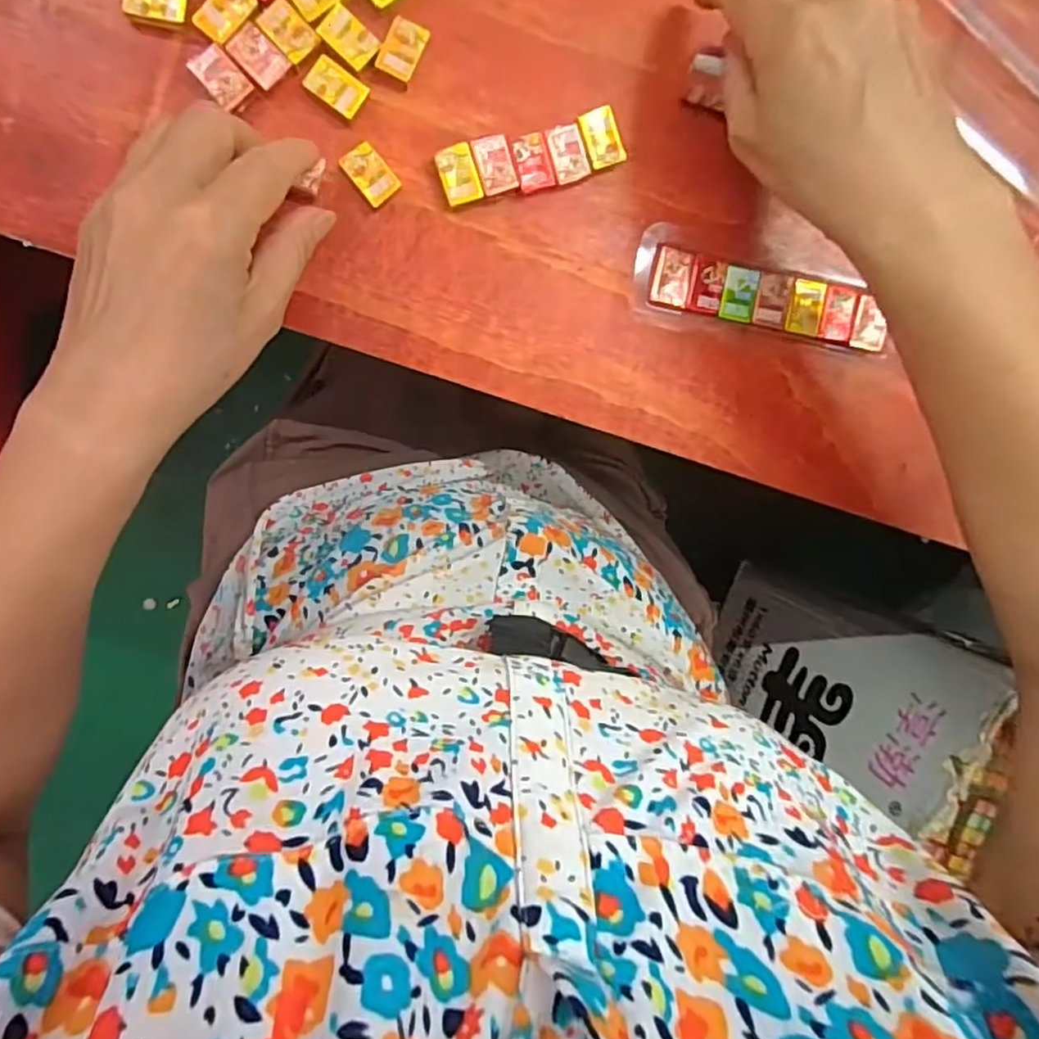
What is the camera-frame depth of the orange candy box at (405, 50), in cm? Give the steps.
Opposite edges: (415, 23), (389, 77)
Real span across the view ≈ 2.7 cm
Span in the image = √((415 − 389)² + (77 − 23)²) = 60 px
Focal length ≈ 650 px
Distance from the camera = focal length × real span ÷ span in the image = 650 × 2.7 ÷ 60 = 29.3 cm
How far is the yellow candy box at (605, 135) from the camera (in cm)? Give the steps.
Opposite edges: (593, 109), (612, 168)
Real span across the view ≈ 2.9 cm
Span in the image = √((612 − 593)² + (168 − 109)²) = 62 px
Distance from the camera = focal length × real span ÷ span in the image = 650 × 2.9 ÷ 62 = 30.4 cm
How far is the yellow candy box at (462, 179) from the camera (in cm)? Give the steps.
Opposite edges: (449, 146), (468, 205)
Real span across the view ≈ 2.8 cm
Span in the image = √((468 − 449)² + (205 − 146)²) = 62 px
Distance from the camera = focal length × real span ÷ span in the image = 650 × 2.8 ÷ 62 = 29.4 cm
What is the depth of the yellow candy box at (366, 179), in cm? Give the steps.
Opposite edges: (350, 150), (390, 199)
Real span across the view ≈ 2.9 cm
Span in the image = √((390 − 350)² + (199 − 150)²) = 63 px
Distance from the camera = focal length × real span ÷ span in the image = 650 × 2.9 ÷ 63 = 29.9 cm
